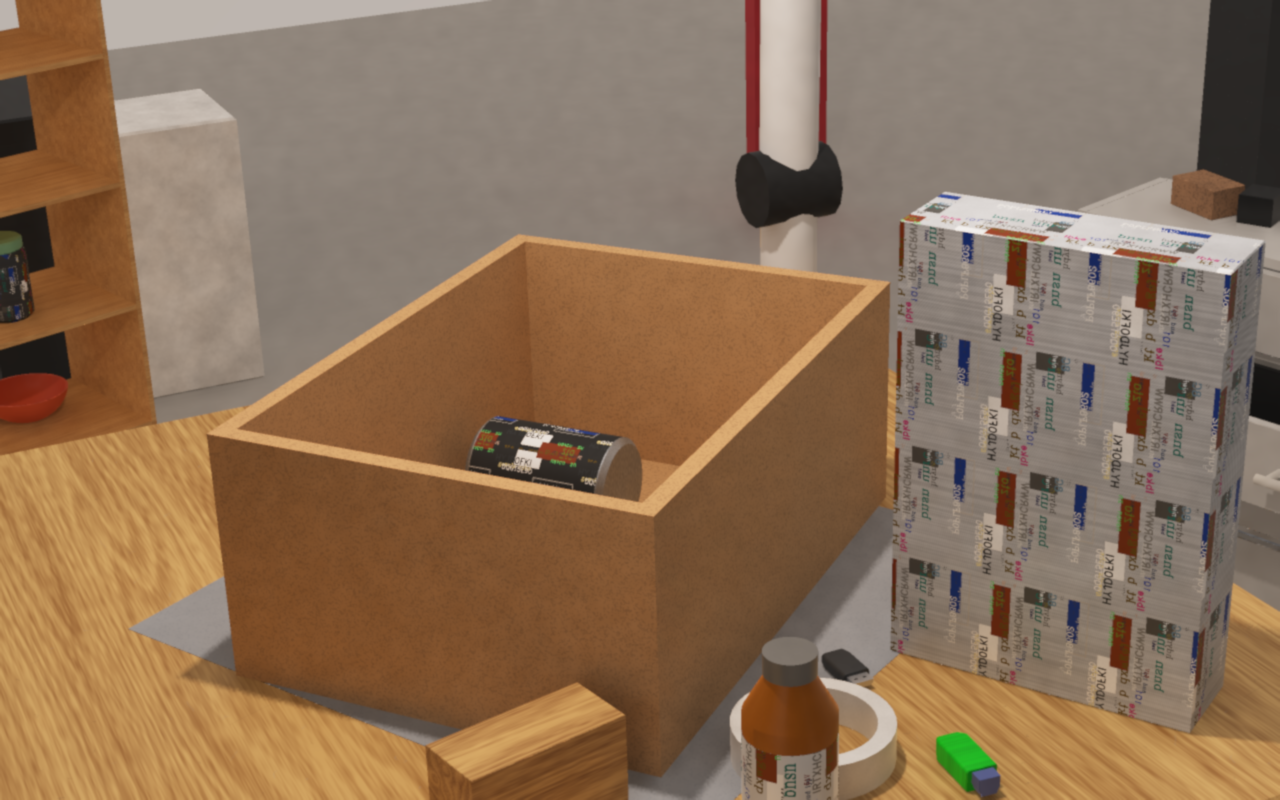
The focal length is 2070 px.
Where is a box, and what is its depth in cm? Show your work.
Location: (1071, 450)
Edges: (1039, 690), (1084, 213)
Size in the image = sqrt((1084 - 1039)**2 + (690 - 213)**2) = 479 px
Real size ~ 29.7 cm
Distance from the camera = focal length * real size / size in the image = 2070 * 29.7 / 479 = 128.3 cm
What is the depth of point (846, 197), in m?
4.22
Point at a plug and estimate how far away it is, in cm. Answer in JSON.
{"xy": [846, 667], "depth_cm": 129.4}
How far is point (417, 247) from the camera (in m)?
4.01
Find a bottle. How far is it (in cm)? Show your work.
Location: (790, 728)
Edges: (741, 718), (838, 718)
Size in the image = 838 - 741 = 97 px
Real size ~ 5.2 cm
Distance from the camera = focal length * real size / size in the image = 2070 * 5.2 / 97 = 111.0 cm
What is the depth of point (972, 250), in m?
1.20
